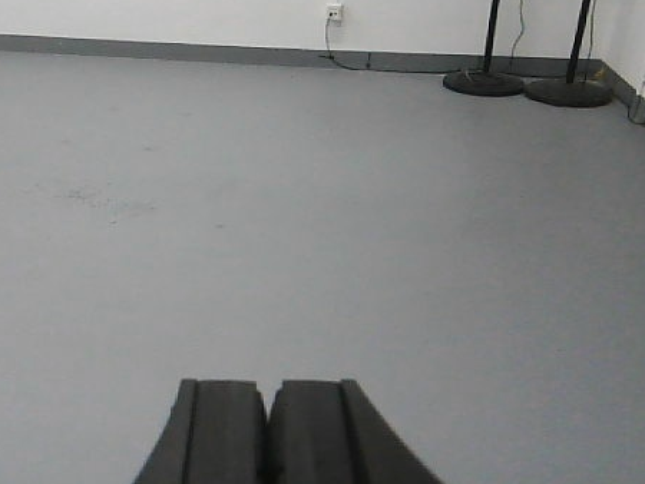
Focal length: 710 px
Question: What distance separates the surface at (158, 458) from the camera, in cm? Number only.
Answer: 11.6

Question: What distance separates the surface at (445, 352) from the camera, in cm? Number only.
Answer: 159.4

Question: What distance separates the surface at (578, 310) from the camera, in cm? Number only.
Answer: 177.9

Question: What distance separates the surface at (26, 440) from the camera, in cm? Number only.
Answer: 128.8

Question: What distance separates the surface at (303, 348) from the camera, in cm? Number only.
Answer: 158.3

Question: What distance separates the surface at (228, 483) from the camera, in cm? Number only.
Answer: 11.2

